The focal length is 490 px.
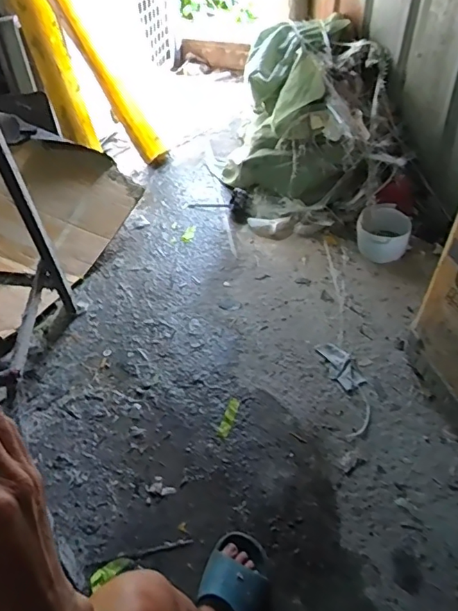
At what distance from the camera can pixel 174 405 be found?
112.6cm

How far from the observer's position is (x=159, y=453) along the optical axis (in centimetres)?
104.6

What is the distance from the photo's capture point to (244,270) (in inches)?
56.57

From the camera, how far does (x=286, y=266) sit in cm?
145.3

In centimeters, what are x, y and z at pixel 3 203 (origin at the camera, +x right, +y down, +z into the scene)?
(-74.5, -33.5, 161.9)

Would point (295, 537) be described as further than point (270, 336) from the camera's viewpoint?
No

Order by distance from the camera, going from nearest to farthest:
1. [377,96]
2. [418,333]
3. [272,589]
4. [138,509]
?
1. [272,589]
2. [138,509]
3. [418,333]
4. [377,96]

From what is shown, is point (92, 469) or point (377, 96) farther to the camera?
point (377, 96)

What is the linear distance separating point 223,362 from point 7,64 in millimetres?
1263

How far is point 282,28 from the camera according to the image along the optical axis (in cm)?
164.7

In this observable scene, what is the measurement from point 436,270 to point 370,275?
0.399m

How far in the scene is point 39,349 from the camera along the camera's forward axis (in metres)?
1.241

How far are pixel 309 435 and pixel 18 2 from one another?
1575 millimetres

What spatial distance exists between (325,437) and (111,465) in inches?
18.26

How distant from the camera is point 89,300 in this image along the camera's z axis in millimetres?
1367

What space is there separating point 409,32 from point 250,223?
0.730 metres

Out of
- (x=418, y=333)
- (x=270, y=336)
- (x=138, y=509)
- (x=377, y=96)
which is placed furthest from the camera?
(x=377, y=96)

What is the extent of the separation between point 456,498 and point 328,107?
3.697 ft

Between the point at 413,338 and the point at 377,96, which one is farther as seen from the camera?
the point at 377,96

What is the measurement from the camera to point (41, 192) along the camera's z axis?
1.604 m

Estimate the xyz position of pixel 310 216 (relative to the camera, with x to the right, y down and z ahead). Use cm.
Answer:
(25.5, -27.8, 153.2)

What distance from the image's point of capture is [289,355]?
1215mm

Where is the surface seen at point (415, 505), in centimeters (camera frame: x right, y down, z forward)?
(36.4, 39.0, 95.8)
